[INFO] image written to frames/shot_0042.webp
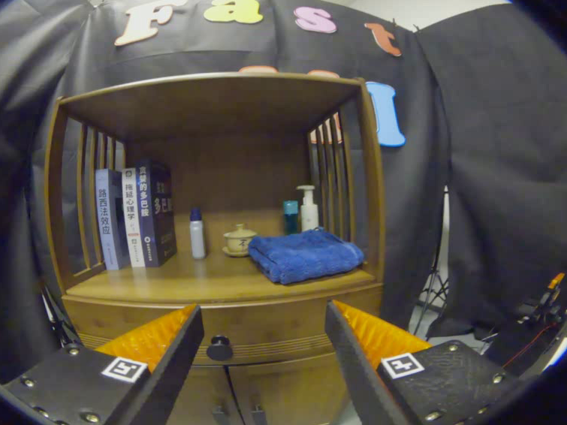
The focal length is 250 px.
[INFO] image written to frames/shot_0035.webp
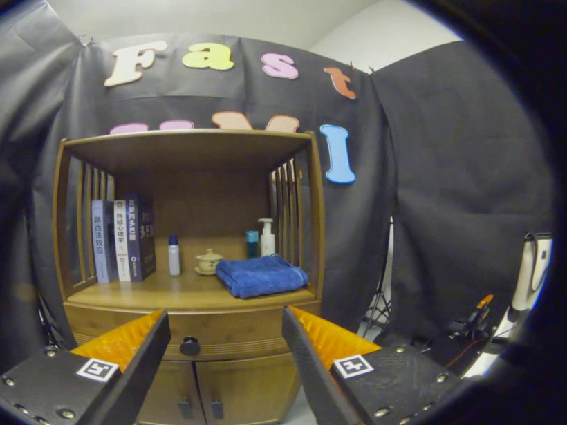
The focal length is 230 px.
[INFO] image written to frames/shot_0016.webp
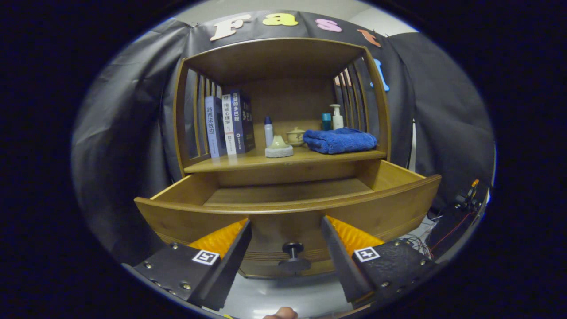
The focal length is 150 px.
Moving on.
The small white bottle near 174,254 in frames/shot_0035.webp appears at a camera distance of 57.5 cm.
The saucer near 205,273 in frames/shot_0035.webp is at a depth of 58.7 cm.
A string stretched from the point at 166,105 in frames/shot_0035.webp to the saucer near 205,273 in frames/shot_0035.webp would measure 70.5 cm.
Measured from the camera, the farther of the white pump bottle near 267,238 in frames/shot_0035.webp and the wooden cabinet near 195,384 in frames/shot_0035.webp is the white pump bottle.
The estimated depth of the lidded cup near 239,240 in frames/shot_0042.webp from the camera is 55.2 cm.
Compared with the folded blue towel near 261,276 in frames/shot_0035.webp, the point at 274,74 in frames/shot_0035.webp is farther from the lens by 42.4 cm.
